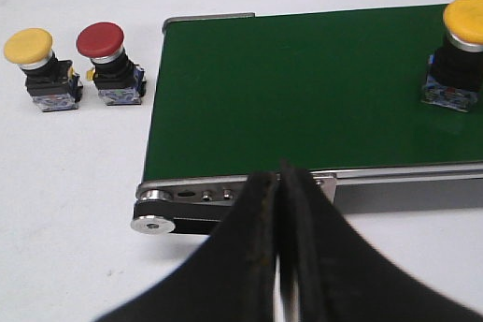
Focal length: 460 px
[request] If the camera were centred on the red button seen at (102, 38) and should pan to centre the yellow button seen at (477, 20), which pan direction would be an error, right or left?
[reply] left
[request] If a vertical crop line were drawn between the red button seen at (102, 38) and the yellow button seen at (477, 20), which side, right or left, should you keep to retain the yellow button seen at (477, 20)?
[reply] right
